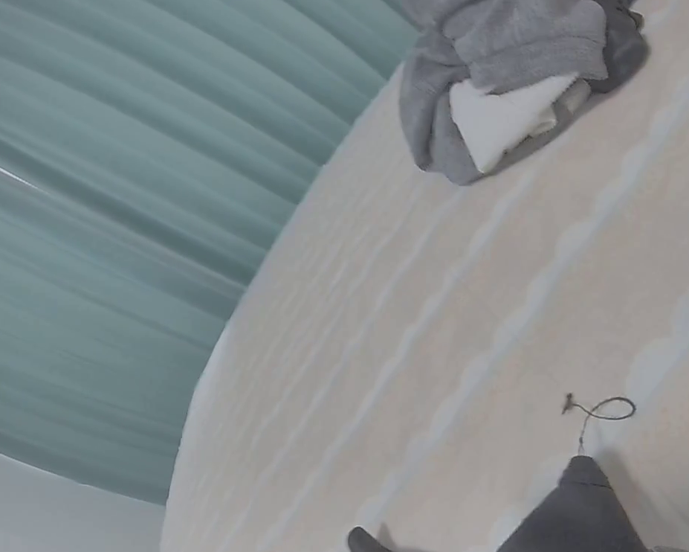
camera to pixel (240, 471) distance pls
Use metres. It's 0.509 metres away.
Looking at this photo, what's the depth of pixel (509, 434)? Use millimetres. Pixel (509, 434) sits about 150 millimetres away.
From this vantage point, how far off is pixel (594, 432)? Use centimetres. The camera is 11.5 centimetres from pixel (594, 432).
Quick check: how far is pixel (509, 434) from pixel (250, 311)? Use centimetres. Close to 99.2 centimetres.
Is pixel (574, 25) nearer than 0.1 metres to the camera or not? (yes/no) No
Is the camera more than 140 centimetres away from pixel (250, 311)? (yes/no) No
